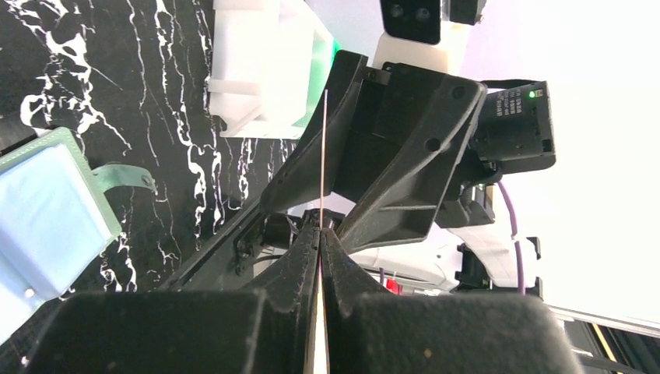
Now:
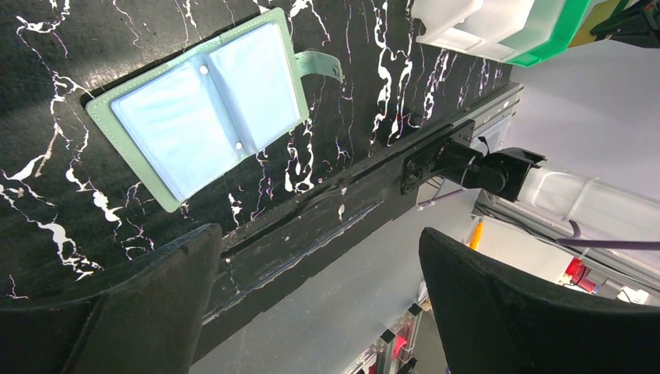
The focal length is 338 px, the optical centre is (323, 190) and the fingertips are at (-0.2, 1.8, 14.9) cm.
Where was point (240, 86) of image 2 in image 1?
[19, 225]
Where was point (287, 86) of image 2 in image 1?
[86, 208]
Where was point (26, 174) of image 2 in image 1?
out of view
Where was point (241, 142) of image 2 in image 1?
[33, 287]
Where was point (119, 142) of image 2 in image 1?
out of view
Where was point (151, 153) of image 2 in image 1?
out of view
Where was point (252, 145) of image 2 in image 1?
[49, 287]
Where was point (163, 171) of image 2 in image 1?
out of view
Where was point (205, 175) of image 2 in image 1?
out of view
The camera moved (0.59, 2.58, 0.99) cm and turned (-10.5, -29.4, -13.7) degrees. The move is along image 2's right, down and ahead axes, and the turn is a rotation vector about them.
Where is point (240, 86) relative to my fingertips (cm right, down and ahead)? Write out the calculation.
Same point in image 1: (19, 225)
Lens distortion: small
Without the rotation = (19, 225) rotated by (10.5, 29.4, 13.7) degrees = (252, 123)
Shift in y = 123 - 86 = 37 px
Pixels from centre = 123 - 190 = -67 px
Depth = (focal length × move down - pixels from centre × move ahead) / shift = (338 × 2.58 - (-67) × 0.99) / 37 = (872.04 - (-66.33)) / 37 = 938.37 / 37 = 25.4 cm
Right of the camera = (x - centre x) × depth / focal length = (240 - 323) × 25.4 / 338 = -6.2 cm
Down from the camera = (y - centre y) × depth / focal length = (86 - 190) × 25.4 / 338 = -7.8 cm
From the fingertips = (right, down, depth) - fingertips = (-6.2, -7.8, 25.4) - (-0.2, 1.8, 14.9) = (-6.0, -9.6, 10.5) cm
Between the fingers? no
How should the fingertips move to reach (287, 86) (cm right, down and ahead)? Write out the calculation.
Same point in image 1: (86, 208)
Lens distortion: small
Without the rotation = (86, 208) rotated by (10.5, 29.4, 13.7) degrees = (295, 119)
Shift in y = 119 - 86 = 33 px
Pixels from centre = 119 - 190 = -71 px
Depth = (focal length × move down - pixels from centre × move ahead) / shift = (338 × 2.58 - (-71) × 0.99) / 33 = (872.04 - (-70.29)) / 33 = 942.33 / 33 = 28.6 cm
Right of the camera = (x - centre x) × depth / focal length = (287 - 323) × 28.6 / 338 = -3.0 cm
Down from the camera = (y - centre y) × depth / focal length = (86 - 190) × 28.6 / 338 = -8.8 cm
From the fingertips = (right, down, depth) - fingertips = (-3.0, -8.8, 28.6) - (-0.2, 1.8, 14.9) = (-2.8, -10.6, 13.7) cm
Between the fingers? no
